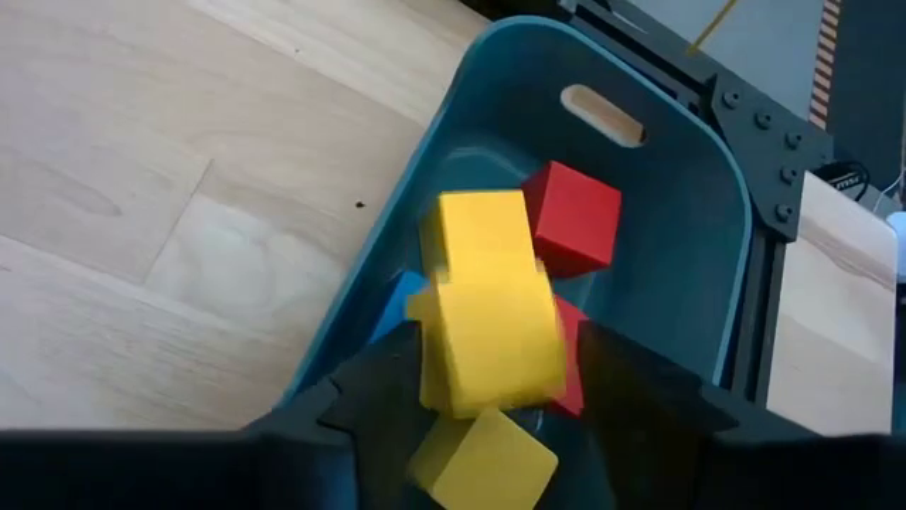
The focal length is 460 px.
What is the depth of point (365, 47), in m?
0.178
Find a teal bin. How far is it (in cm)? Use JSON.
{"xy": [504, 128], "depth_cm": 17.3}
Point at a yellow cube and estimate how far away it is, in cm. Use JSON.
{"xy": [473, 231], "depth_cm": 14.2}
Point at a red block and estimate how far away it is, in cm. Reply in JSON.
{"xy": [571, 200], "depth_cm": 15.8}
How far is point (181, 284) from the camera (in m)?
0.141
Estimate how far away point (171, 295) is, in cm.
13.9
